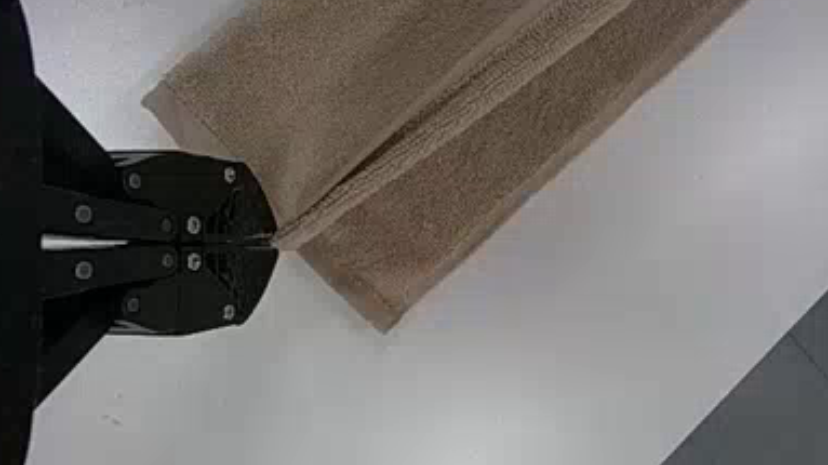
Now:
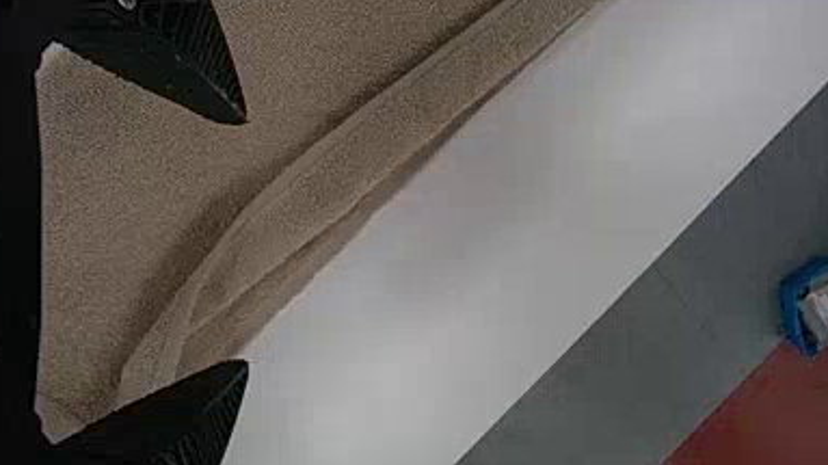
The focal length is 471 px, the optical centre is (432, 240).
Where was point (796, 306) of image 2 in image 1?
out of view
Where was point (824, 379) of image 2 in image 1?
out of view
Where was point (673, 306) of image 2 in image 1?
[806, 376]
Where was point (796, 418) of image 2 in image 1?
out of view
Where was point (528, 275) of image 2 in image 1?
[802, 180]
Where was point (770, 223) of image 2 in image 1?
out of view
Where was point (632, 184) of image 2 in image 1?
out of view
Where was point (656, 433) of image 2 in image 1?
out of view
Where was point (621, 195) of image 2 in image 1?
out of view
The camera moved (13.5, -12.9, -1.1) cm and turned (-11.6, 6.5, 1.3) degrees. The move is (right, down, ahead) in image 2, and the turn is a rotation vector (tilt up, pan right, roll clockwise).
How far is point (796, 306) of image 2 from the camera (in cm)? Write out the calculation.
In image 1: out of view, so can't triangulate
Depth ≈ 152.9 cm
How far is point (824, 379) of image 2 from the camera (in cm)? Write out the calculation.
In image 1: out of view, so can't triangulate
Depth ≈ 183.0 cm
